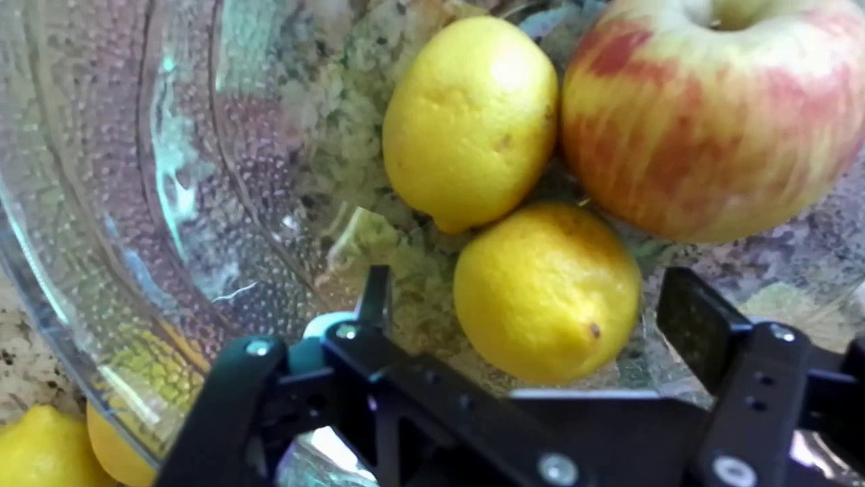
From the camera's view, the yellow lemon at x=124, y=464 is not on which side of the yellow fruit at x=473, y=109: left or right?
right

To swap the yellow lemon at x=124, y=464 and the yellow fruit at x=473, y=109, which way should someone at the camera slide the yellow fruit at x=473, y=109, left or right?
left

